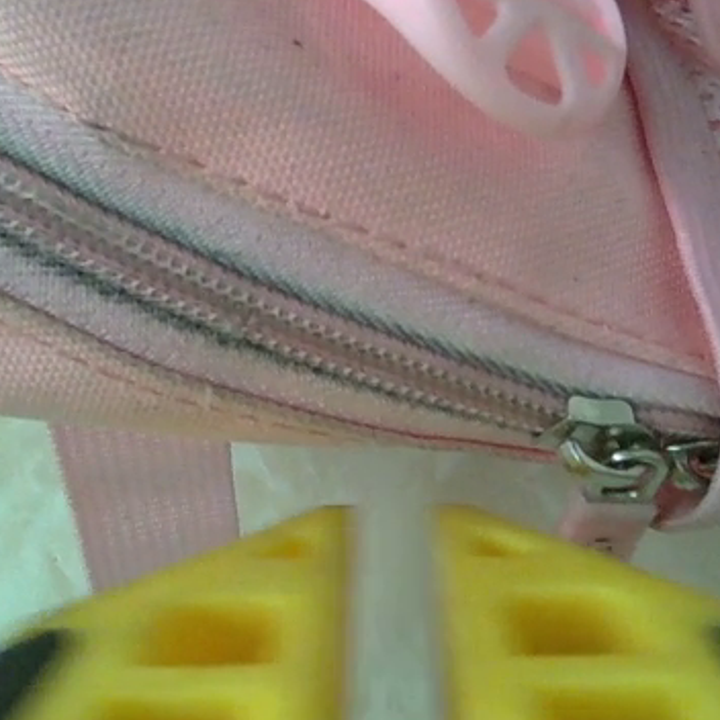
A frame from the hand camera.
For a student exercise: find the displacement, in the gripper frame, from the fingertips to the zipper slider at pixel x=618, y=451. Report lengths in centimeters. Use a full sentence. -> Reaching the zipper slider at pixel x=618, y=451 means the fingers travel 2.7 centimeters right, 0.7 centimeters up and 0.9 centimeters forward.
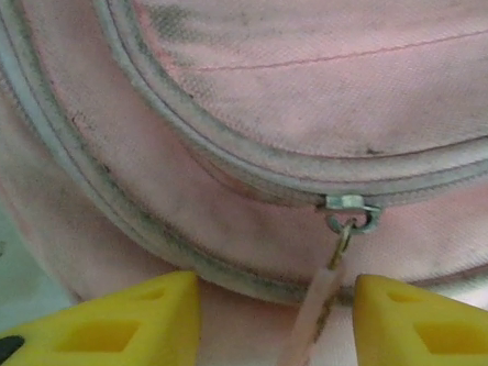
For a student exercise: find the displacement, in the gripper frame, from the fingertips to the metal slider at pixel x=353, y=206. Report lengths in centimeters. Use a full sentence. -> Reaching the metal slider at pixel x=353, y=206 means the fingers travel 1.5 centimeters right, 2.1 centimeters up and 0.3 centimeters forward.
